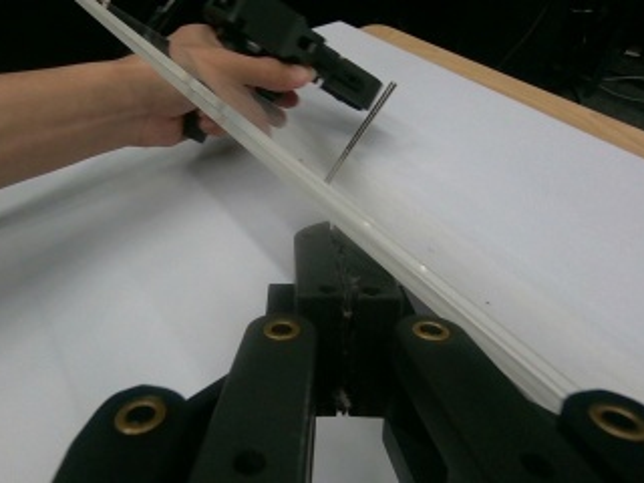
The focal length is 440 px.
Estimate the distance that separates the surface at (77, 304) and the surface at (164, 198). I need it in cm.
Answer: They're about 10.7 cm apart.
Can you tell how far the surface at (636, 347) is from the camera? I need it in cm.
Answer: Close to 25.8 cm.
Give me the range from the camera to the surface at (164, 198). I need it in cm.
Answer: It's about 33.6 cm away.
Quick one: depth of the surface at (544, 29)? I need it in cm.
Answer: Roughly 137.7 cm.
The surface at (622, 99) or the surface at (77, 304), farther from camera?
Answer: The surface at (622, 99) is the farther one.
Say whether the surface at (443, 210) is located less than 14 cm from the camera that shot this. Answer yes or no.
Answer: no
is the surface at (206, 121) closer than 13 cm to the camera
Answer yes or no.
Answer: no
